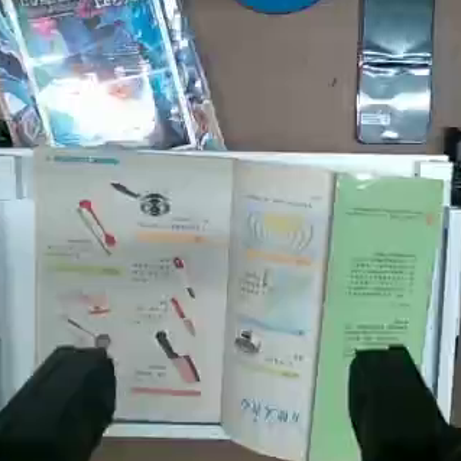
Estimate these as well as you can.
the book at (230, 281) span across:
328 mm.
farther from viewpoint the black phone vs the book at (230, 281):
The black phone.
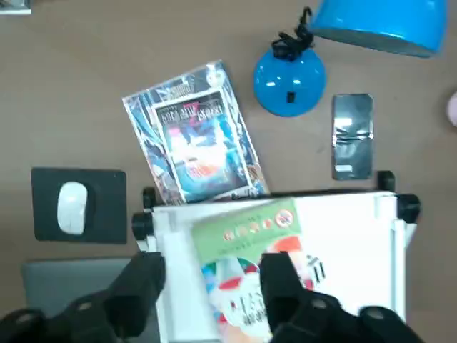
the phone span across:
79 mm.
